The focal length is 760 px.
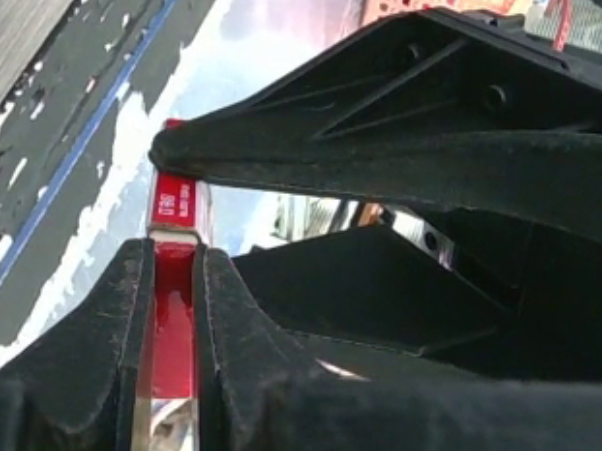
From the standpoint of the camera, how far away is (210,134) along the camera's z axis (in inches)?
6.93

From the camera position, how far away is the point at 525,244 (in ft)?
0.647

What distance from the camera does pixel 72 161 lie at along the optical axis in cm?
32.5

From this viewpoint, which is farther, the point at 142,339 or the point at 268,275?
the point at 268,275

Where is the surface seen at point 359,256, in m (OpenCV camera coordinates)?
(0.015, 0.008, 0.216)

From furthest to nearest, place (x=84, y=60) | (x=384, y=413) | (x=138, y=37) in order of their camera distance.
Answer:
(x=138, y=37) → (x=84, y=60) → (x=384, y=413)

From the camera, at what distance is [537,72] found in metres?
0.173

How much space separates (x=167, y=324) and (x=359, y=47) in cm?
9.5

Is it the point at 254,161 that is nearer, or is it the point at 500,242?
the point at 254,161

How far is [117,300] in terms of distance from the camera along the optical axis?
10.5cm

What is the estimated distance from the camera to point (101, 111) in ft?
1.099

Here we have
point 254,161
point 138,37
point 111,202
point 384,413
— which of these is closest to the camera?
point 384,413

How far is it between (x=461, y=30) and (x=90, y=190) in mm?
217

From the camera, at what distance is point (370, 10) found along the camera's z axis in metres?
0.856

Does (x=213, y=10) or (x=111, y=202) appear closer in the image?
(x=111, y=202)

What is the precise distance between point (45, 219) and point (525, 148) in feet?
0.740

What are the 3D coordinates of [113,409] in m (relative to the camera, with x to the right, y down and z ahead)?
(-0.017, 0.016, 0.067)

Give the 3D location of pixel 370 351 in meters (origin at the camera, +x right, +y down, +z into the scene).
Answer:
(0.016, 0.030, 0.190)

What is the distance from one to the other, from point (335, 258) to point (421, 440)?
18.0 centimetres

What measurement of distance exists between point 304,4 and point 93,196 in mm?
337

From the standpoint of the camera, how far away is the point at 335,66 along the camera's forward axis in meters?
0.193

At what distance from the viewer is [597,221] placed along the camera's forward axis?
0.506ft

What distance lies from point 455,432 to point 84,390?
0.162ft
